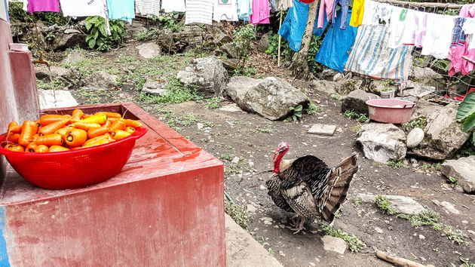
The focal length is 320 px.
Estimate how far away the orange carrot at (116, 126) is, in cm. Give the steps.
Edges: (108, 129), (125, 125)
True size ≈ 9.8 cm
Size in the image = √((125 − 108)² + (129 − 125)²) = 17 px
Distance = focal length × true size / size in the image = 320 × 9.8 / 17 = 184.5 cm
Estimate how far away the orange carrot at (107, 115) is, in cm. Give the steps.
Edges: (93, 114), (121, 116)
True size ≈ 17.8 cm
Size in the image = √((121 − 93)² + (116 − 114)²) = 28 px
Distance = focal length × true size / size in the image = 320 × 17.8 / 28 = 203.4 cm
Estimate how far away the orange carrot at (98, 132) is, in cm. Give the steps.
Edges: (87, 134), (108, 128)
True size ≈ 10.5 cm
Size in the image = √((108 − 87)² + (134 − 128)²) = 22 px
Distance = focal length × true size / size in the image = 320 × 10.5 / 22 = 152.7 cm
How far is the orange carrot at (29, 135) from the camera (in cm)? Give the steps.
Edges: (32, 120), (24, 146)
True size ≈ 13.0 cm
Size in the image = √((32 − 24)² + (146 − 120)²) = 27 px
Distance = focal length × true size / size in the image = 320 × 13.0 / 27 = 154.1 cm
